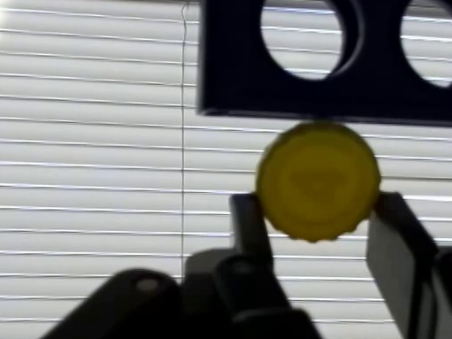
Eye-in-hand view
1. I'm about to grab the yellow chip at (317, 176). How wide is it? (in millimeters)
Around 30 millimetres, I'd say.
